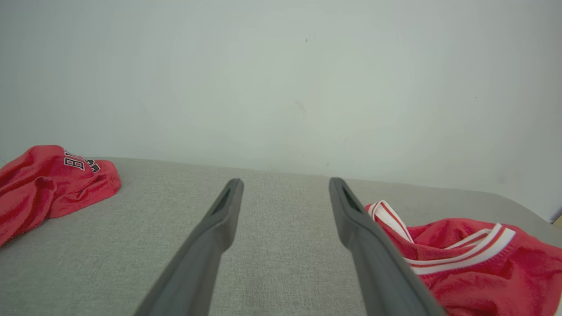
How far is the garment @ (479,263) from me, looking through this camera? 18.7 centimetres
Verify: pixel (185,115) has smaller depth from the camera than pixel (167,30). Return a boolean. False
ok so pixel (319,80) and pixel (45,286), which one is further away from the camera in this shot Pixel (319,80)
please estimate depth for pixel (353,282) 21.8 centimetres
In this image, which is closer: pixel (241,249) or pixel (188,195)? Pixel (241,249)
